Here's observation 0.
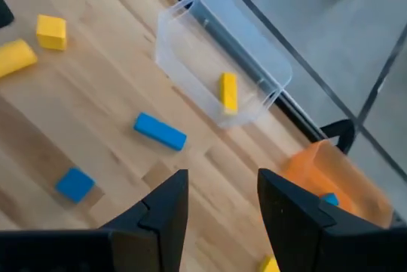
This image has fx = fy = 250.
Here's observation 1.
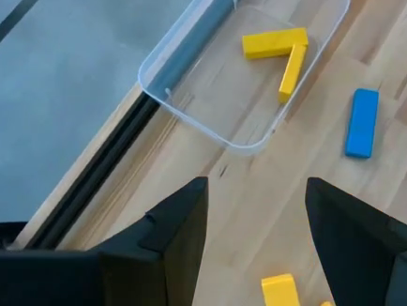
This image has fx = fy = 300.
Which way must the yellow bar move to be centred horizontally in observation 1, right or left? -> left
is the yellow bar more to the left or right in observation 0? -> left
